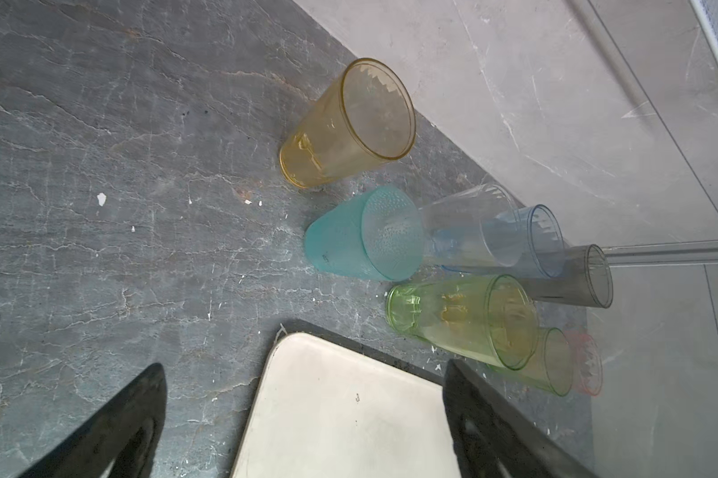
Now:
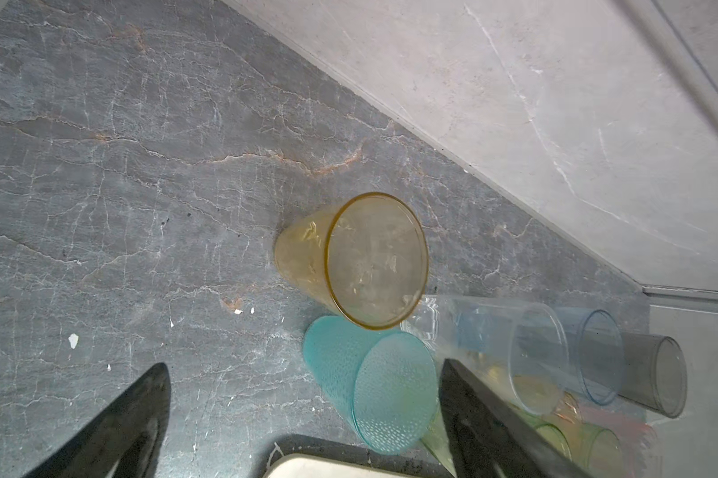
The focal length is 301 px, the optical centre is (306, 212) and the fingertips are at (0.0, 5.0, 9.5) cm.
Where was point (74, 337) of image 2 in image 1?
[103, 196]
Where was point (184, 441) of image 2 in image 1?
[200, 307]
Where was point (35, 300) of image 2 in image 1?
[68, 157]
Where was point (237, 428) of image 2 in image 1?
[247, 304]
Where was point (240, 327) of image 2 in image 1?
[250, 215]
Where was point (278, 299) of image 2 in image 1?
[282, 197]
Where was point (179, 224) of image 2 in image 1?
[198, 118]
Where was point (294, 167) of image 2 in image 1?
[294, 92]
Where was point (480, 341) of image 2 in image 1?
[455, 229]
